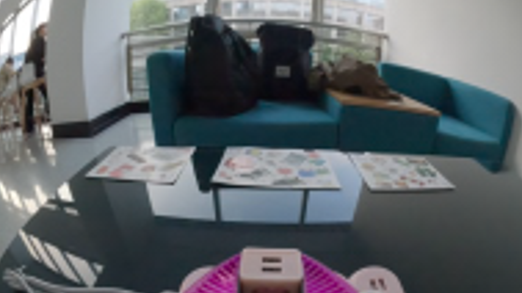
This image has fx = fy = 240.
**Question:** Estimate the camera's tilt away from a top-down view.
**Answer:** roughly 68 degrees

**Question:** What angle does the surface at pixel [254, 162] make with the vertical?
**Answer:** roughly 90 degrees

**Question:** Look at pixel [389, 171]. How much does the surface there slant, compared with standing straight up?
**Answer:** roughly 89 degrees

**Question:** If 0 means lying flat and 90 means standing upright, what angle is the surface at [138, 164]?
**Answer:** roughly 1 degree

